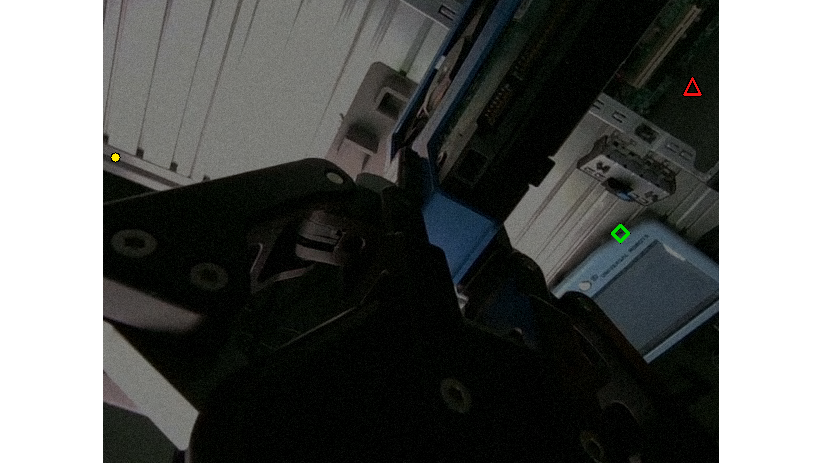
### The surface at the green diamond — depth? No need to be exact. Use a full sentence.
The surface at the green diamond sits 54 cm from the camera.

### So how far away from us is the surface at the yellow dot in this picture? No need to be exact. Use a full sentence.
By my estimate, the surface at the yellow dot is 49 cm from the camera.

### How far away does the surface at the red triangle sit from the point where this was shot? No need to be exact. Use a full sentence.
The surface at the red triangle has a depth from the camera of 42 cm.

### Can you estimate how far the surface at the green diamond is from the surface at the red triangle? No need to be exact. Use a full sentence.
Going straight from the surface at the red triangle to the surface at the green diamond covers 19 cm.

